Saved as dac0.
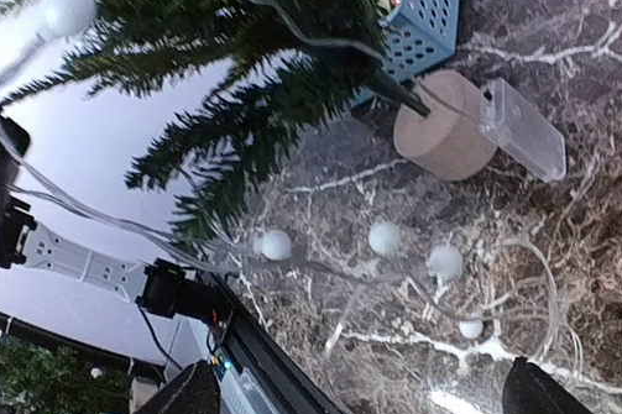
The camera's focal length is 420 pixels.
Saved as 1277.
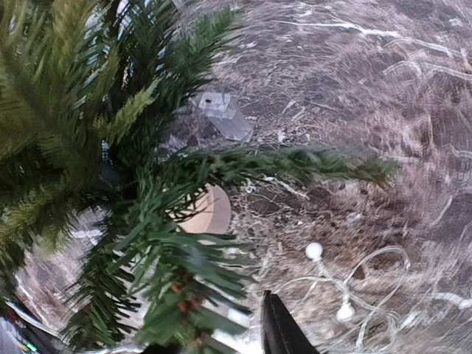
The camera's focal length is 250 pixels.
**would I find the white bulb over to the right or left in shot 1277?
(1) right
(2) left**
(1)

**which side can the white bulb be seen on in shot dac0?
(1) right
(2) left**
(2)

